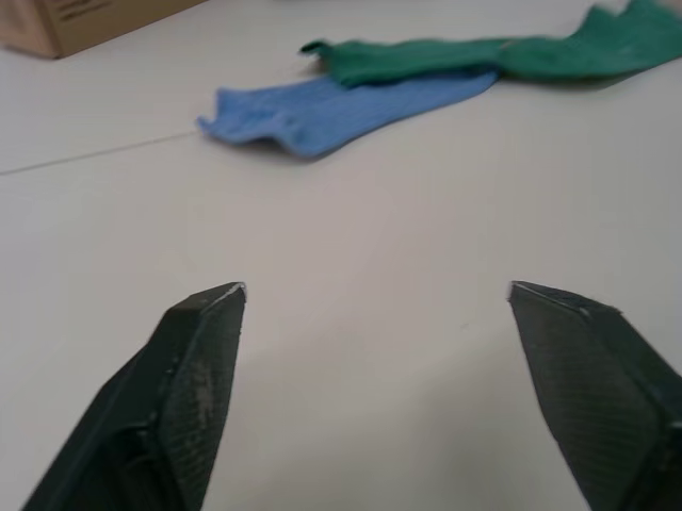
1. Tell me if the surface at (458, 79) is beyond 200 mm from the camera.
yes
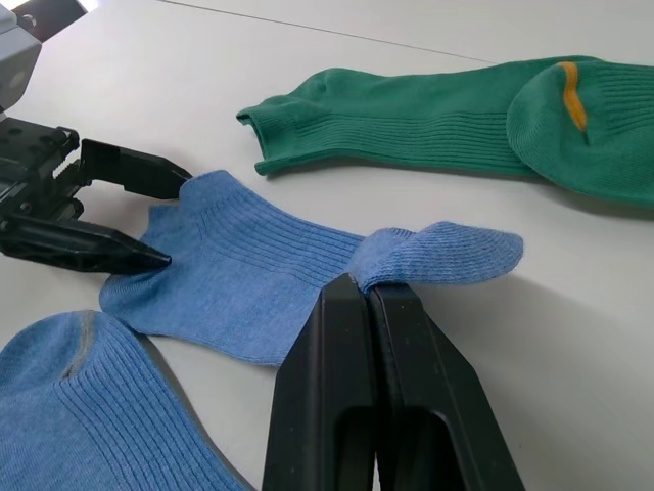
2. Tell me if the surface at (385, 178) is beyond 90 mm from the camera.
yes
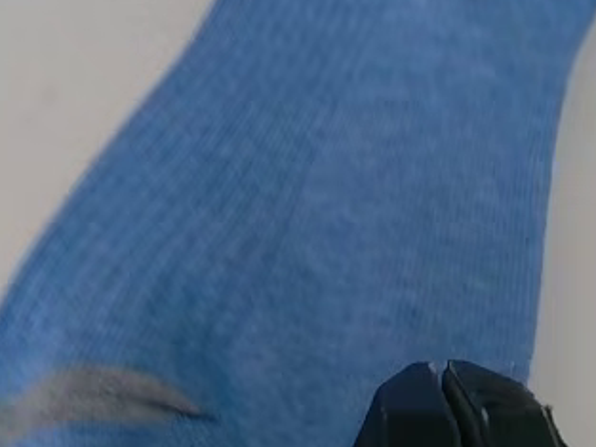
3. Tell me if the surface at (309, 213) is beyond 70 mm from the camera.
yes
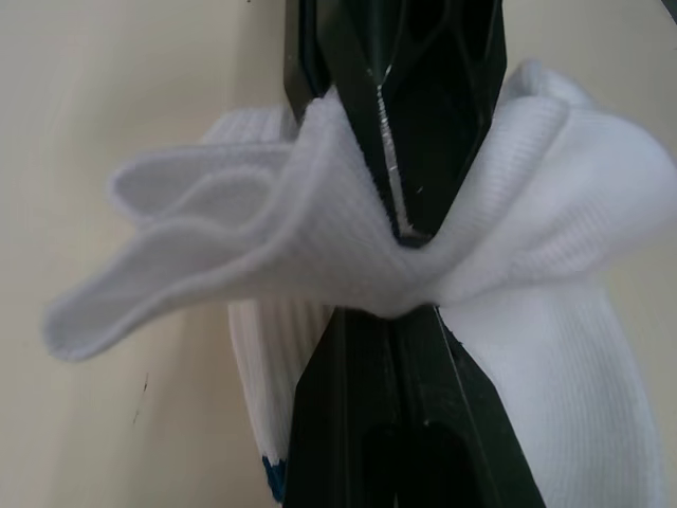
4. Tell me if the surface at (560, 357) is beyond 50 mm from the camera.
yes
